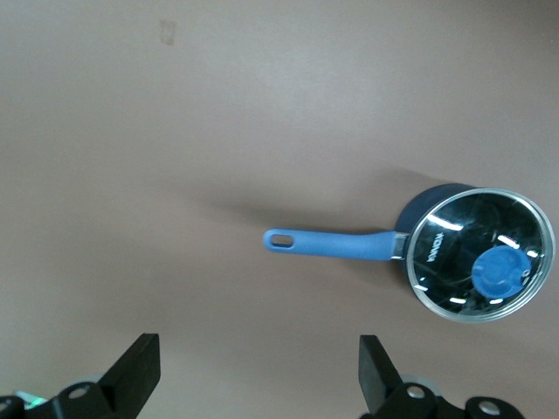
1. In this picture, how far from the camera is the spot at (349, 15)?
43.2 cm
2. By what amount is the spot at (55, 317) deeper than the pot at (476, 254)?
15.9 cm
3. How far from the camera would you say the spot at (63, 262) is?
52.9 cm
4. What depth does the camera see the spot at (372, 147) at?
46.6 cm
5. More than 50 cm between the camera and the spot at (490, 281)? Answer yes or no.
no
6. So is the spot at (32, 138) further from the camera than 30 cm, would you say? Answer yes or no.
yes
7. Can you tell how far the spot at (213, 379) is from the camera?
55.9 cm
